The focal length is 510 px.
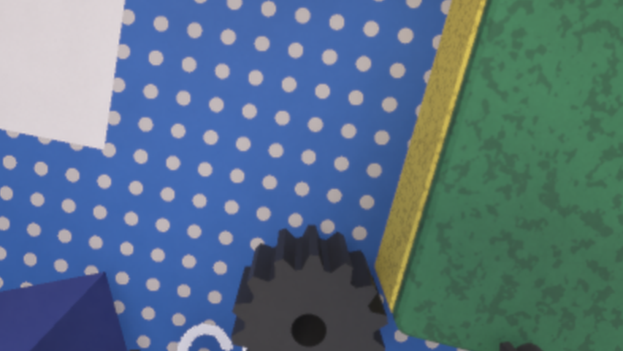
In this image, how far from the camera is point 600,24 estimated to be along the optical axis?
0.329 feet

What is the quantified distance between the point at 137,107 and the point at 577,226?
0.359 ft

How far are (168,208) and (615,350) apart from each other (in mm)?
112

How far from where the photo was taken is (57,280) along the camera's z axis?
14.5cm

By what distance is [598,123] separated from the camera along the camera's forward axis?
0.104 m

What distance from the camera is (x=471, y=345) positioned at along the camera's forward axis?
0.374 feet

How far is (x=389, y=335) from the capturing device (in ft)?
0.493

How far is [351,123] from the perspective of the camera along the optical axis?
13.7 centimetres

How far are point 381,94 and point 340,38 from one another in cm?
1.8

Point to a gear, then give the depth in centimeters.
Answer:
[308,291], 12.2 centimeters

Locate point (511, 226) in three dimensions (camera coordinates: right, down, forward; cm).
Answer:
(4.1, 1.0, 10.9)

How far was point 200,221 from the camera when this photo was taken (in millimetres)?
142

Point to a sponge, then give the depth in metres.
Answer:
[603,127], 0.105 metres

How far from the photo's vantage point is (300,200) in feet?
0.464

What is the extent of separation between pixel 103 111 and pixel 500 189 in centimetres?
10.2

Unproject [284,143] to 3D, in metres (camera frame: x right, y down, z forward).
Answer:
(-0.008, -0.009, 0.138)
